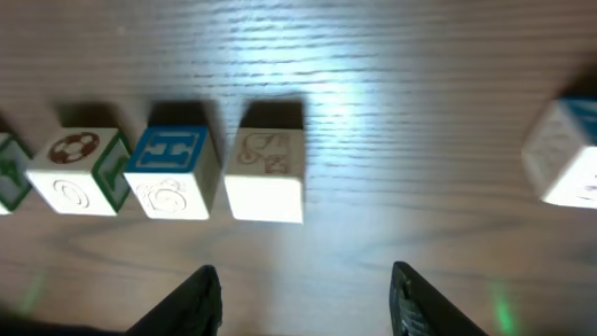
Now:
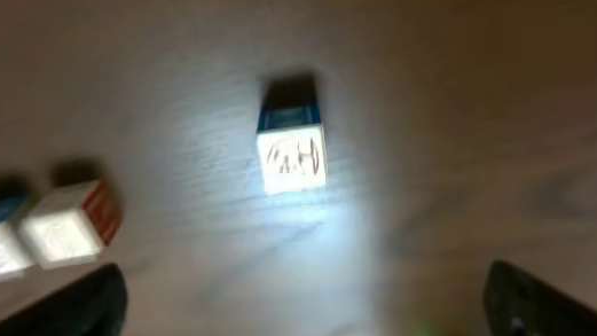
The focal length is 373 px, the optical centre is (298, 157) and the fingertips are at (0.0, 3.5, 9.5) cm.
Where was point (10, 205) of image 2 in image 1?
[187, 144]
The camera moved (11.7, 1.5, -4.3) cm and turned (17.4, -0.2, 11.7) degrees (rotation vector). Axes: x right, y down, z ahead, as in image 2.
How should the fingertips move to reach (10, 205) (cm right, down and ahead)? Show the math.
Same point in image 1: (187, 144)
Lens distortion: small
Without the rotation = (187, 144) rotated by (-17.4, 0.2, -11.7) degrees = (195, 283)
Disparity in x = 195 - 10 = 185 px
Pixels from centre = 195 - 298 = -103 px
Depth = (focal length * move right - pixels from centre * move ahead) / disparity = (373 * 11.7 - (-103) * (-4.3)) / 185 = (4364.1 - 442.9) / 185 = 3921.2 / 185 = 21.2 cm
Right of the camera = (x - centre x) * depth / focal length = (10 - 298) * 21.2 / 373 = -16.4 cm
Down from the camera = (y - centre y) * depth / focal length = (205 - 157) * 21.2 / 373 = 2.7 cm
From the fingertips = (right, down, depth) - fingertips = (-16.4, 2.7, 21.2) - (0.0, 3.5, 9.5) = (-16.4, -0.8, 11.7) cm
Between the fingers? no
